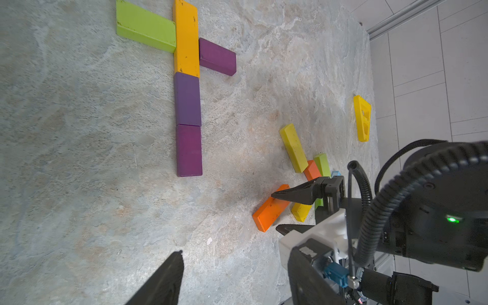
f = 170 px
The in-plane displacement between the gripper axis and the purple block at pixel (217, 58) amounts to 27 mm left and 99 mm up.
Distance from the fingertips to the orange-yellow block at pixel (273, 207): 191 mm.
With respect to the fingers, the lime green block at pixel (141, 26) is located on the left.
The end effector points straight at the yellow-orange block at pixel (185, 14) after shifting 65 mm left and 145 mm up.
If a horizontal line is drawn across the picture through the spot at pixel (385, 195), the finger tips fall below it.
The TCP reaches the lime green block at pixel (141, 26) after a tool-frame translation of 104 mm left, 127 mm up and 165 mm forward.
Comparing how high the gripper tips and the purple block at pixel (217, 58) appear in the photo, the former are lower.
